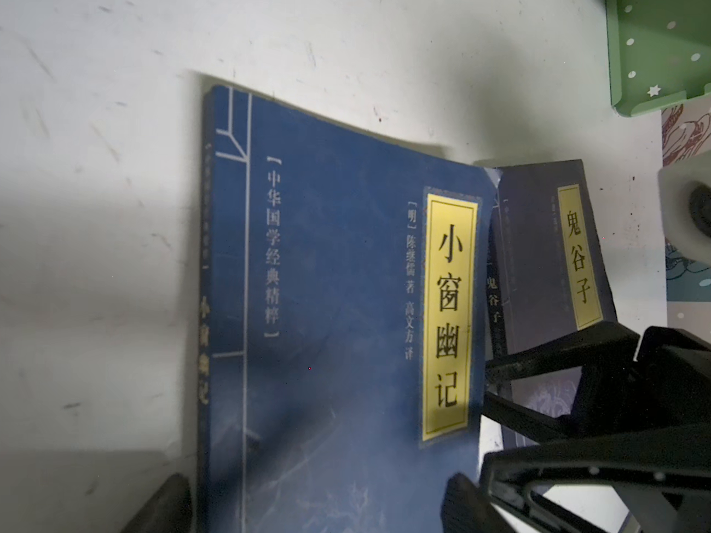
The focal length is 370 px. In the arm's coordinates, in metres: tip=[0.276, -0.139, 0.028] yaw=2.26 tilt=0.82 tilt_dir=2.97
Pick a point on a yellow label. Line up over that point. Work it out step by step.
Yellow label: at (449, 213)
Going straight down, the gripper lands at: (274, 470)
Gap right in the image ≈ 0.080 m
Gap up in the image ≈ 0.079 m
Image right, in the arm's axes = (cos(yaw), sin(yaw)) = (cos(2.26), sin(2.26)) = (-0.636, 0.772)
Image up, in the arm's axes = (-sin(yaw), cos(yaw)) = (-0.772, -0.636)
Move = gap right * image right + gap up * image up = 0.080 * (-0.636, 0.772) + 0.079 * (-0.772, -0.636) = (-0.112, 0.012) m
New position = tip + move = (0.276, -0.139) + (-0.112, 0.012) = (0.164, -0.127) m
Distance to move = sqrt((-0.112)^2 + 0.012^2) = 0.113 m
Lined up before moving (within 0.02 m)? 0.113 >= 0.02, so no
